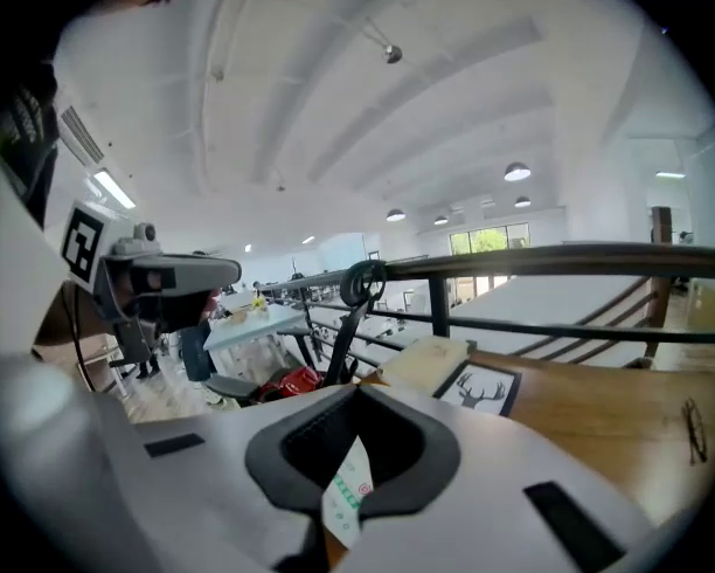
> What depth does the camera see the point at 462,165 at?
3.75 m
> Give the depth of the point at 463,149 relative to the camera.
3.16 m
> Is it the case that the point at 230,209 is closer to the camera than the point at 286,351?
no
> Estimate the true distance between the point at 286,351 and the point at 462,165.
5.70 m
